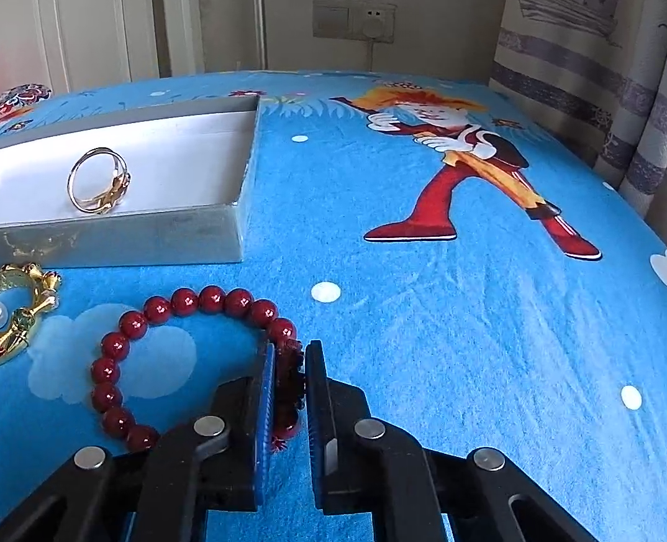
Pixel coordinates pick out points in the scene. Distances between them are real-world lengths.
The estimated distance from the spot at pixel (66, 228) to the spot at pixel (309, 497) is 15.4cm.
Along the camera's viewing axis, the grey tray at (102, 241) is 15.6cm out.
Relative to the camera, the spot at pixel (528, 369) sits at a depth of 13.6cm.
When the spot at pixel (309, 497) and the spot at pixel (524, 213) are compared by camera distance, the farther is the spot at pixel (524, 213).
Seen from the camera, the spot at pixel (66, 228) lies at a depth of 14.7cm.
